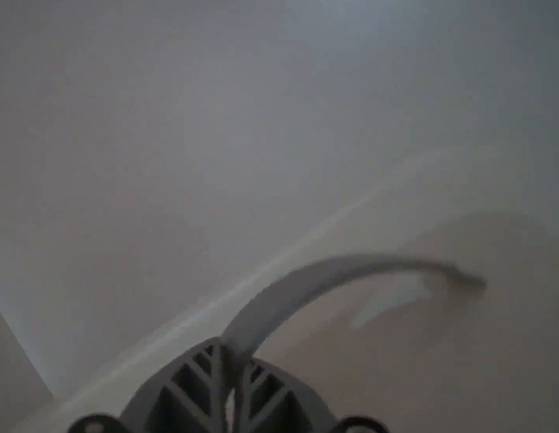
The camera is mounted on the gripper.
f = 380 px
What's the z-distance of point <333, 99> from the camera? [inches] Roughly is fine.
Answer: 13 inches.
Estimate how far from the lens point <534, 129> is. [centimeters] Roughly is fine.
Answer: 28 centimeters.
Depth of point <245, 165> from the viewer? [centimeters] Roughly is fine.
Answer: 36 centimeters.
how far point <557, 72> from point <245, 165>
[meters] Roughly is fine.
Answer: 0.26 meters.
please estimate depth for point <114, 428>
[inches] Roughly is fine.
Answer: 3 inches.
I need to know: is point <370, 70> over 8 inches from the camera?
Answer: Yes.
